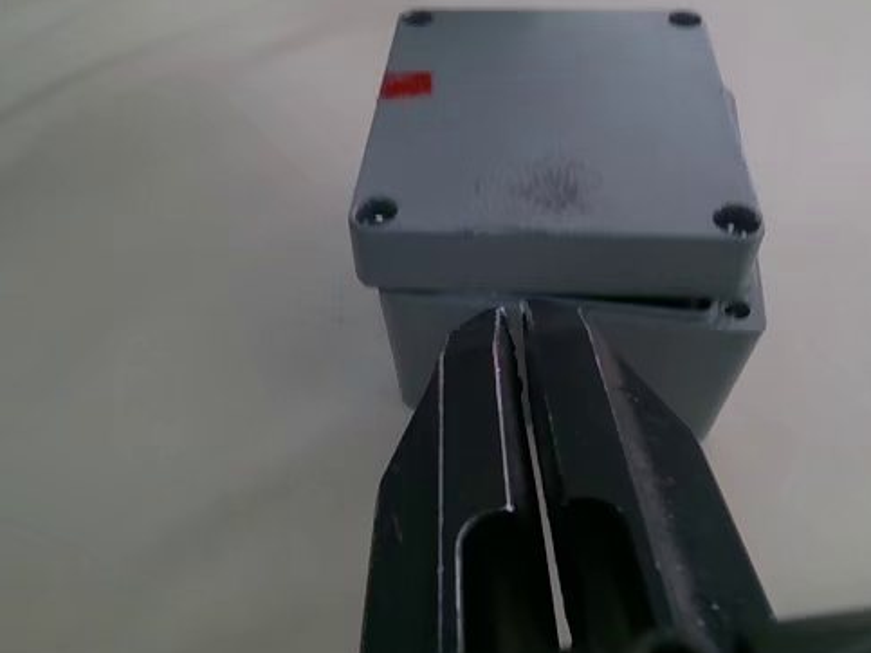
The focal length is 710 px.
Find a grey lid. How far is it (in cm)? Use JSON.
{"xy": [554, 152], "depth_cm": 11.7}
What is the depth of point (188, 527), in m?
0.129
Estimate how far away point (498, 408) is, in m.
0.082
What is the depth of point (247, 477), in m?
0.136
